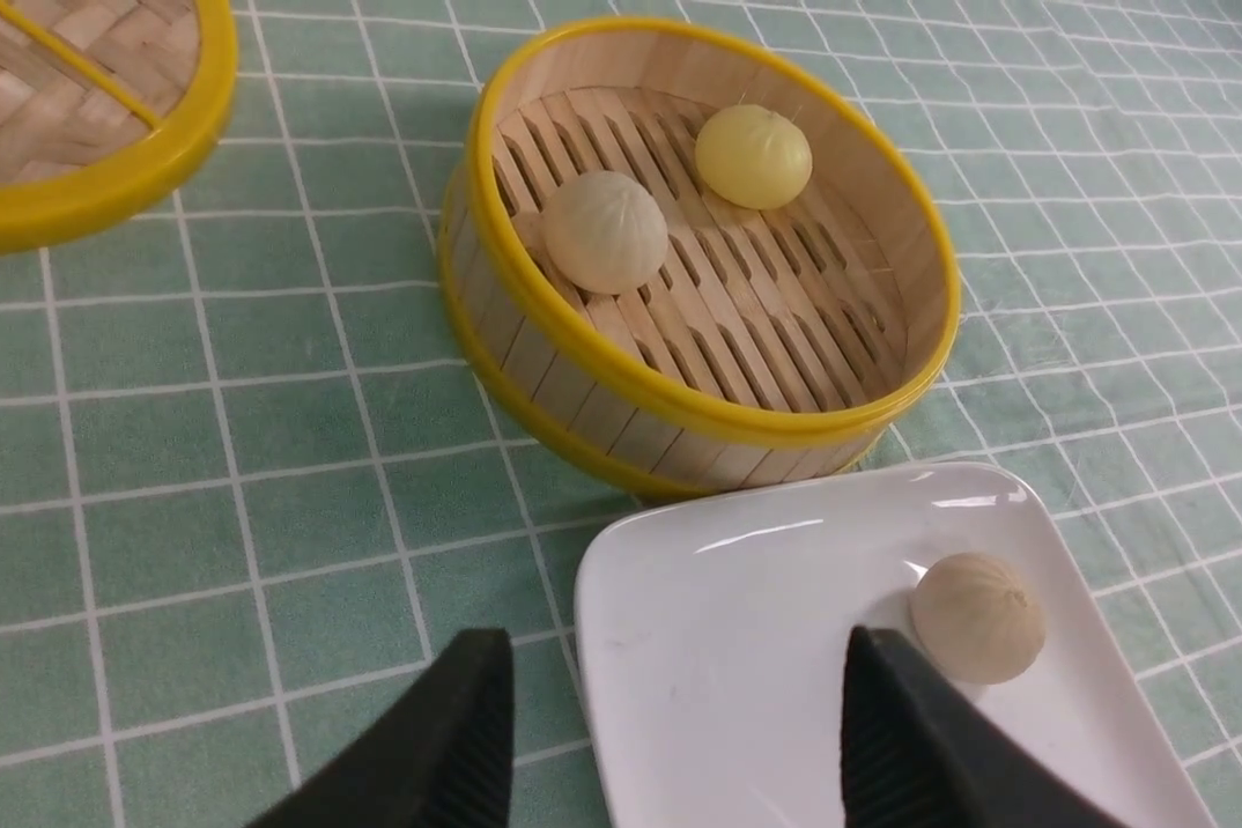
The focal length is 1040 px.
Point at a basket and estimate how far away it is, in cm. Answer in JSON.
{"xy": [776, 304], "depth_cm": 47.3}
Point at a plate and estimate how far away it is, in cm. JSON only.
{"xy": [730, 582], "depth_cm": 41.0}
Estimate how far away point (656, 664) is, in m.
0.380
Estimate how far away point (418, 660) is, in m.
0.354
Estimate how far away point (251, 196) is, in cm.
43.3
